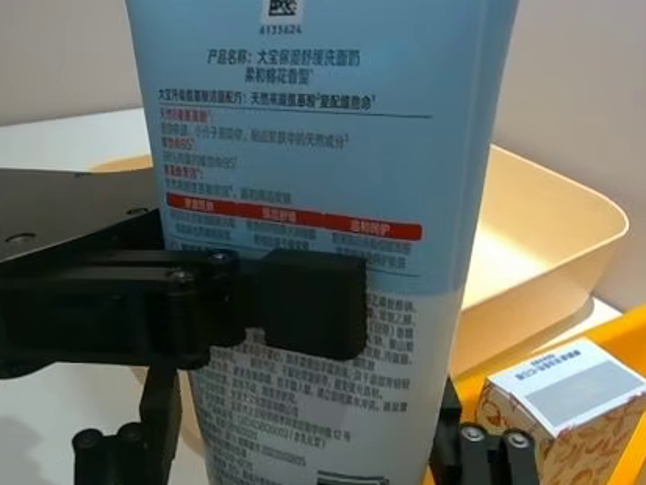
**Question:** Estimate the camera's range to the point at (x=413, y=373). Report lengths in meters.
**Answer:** 0.123 metres

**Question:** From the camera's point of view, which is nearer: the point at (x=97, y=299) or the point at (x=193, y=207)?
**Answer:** the point at (x=97, y=299)

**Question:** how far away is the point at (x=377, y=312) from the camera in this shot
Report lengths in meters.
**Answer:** 0.121 metres

